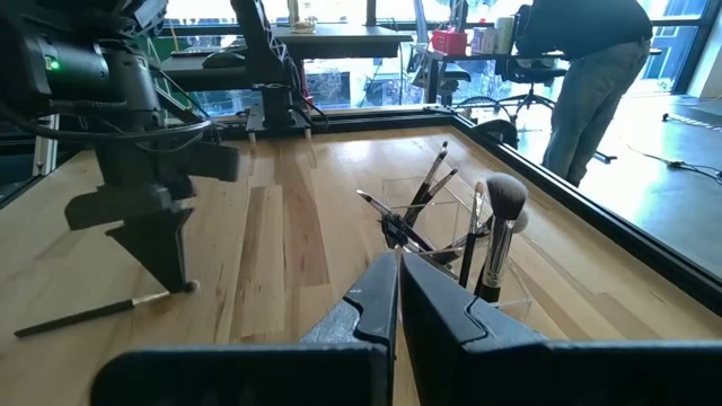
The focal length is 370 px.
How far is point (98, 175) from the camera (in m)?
0.56
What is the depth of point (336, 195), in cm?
51.0
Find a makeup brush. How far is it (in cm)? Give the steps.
Position in the image: (508, 190)
Endpoints: (497, 300), (508, 175)
Span in the image = sqrt((508 - 497)**2 + (300 - 175)**2) = 125 px
Real span ~ 8.1 cm
Depth = focal length * real span / span in the image = 370 * 8.1 / 125 = 24.0 cm
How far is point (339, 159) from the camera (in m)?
0.63
